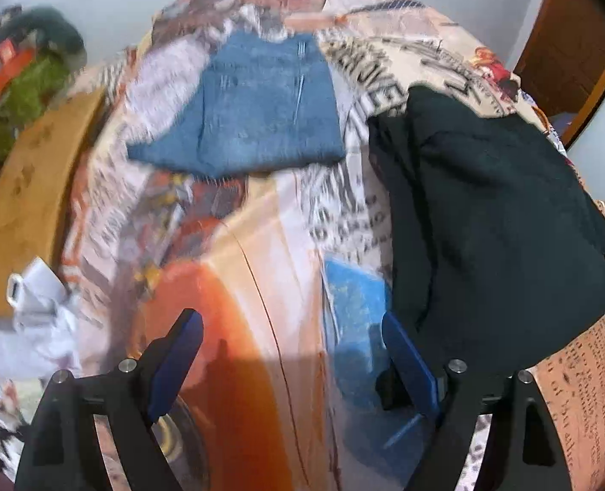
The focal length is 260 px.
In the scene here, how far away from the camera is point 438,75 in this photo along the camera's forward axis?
257 mm

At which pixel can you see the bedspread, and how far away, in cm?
(249, 266), 20.6 cm

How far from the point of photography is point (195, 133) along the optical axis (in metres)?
0.272

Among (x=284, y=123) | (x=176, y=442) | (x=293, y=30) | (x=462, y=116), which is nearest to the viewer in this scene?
(x=176, y=442)

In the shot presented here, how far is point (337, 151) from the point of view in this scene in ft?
0.796

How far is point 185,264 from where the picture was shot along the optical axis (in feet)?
0.694

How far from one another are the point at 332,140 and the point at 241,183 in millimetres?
105

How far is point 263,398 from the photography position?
14.2 cm

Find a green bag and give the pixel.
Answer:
[22,95]

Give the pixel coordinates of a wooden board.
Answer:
[30,207]

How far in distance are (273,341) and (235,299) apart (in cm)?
4.6

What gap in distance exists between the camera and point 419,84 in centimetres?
18.8

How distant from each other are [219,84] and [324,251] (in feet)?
0.945

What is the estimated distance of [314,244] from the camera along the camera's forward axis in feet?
0.684

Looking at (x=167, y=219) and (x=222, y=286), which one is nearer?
(x=222, y=286)

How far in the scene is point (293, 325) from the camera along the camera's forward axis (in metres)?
0.169

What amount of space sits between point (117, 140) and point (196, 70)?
172 millimetres

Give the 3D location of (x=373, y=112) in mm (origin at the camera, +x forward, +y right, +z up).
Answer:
(253, 79, 145)

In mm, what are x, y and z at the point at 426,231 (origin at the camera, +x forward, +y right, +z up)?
(155, 79, 9)

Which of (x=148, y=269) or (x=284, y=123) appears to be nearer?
(x=148, y=269)
